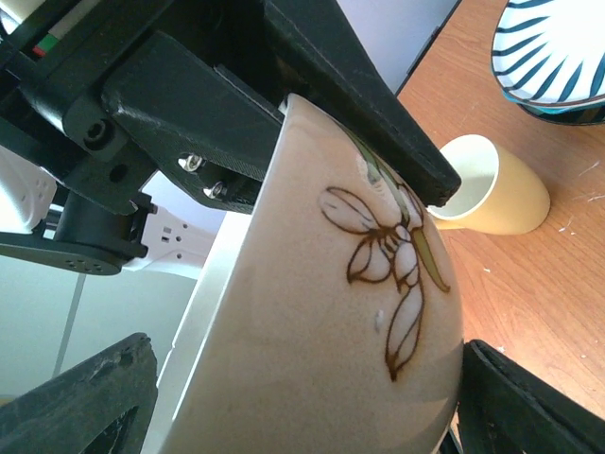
[request] Along the viewing direction, how far away is the pale yellow mug at <503, 199>? Reply in plain English.
[reply] Depth: 31.0 centimeters.
[request] From the wrist camera, does the pale yellow mug at <503, 199> show up left or right of the gripper? Reply in plain English.
[reply] Hmm, right.
[request] If I want the fingers aimed exactly at the striped plate at <549, 42>, how do I shift them without going forward? Reply in plain English.
[reply] Translate 22.3 centimeters right and 6.6 centimeters up.
[request] what's the forward distance to the striped plate at <549, 42> from the fingertips along the approach axis
Reply in plain English.
[reply] Roughly 31.2 centimeters ahead of the tips.
